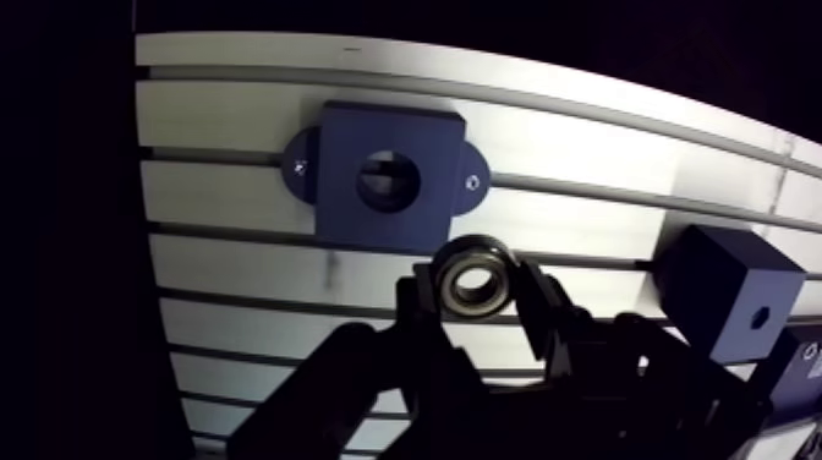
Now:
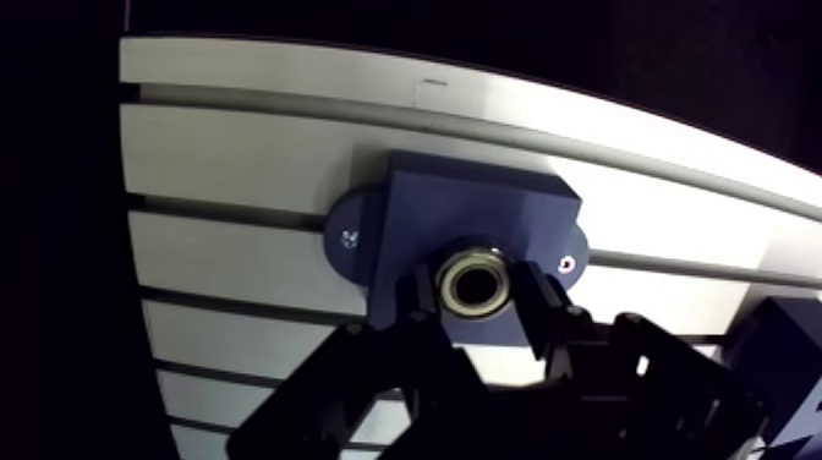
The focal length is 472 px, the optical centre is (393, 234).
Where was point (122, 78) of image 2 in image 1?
[137, 63]
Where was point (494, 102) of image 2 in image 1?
[399, 60]
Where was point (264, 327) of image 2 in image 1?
[243, 249]
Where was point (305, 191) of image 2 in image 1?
[267, 135]
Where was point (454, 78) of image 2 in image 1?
[366, 46]
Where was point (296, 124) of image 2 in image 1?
[259, 87]
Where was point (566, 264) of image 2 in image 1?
[473, 183]
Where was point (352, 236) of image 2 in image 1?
[302, 164]
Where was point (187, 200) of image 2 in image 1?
[184, 150]
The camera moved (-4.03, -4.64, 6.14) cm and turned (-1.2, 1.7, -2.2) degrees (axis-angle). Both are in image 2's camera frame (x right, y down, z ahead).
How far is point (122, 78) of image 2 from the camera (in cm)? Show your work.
Match in image 1: (137, 63)
Lens distortion: too large to triangulate
Depth ≈ 16.5 cm
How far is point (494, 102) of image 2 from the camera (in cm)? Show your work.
Match in image 1: (399, 60)
Lens distortion: too large to triangulate
Depth ≈ 17.8 cm
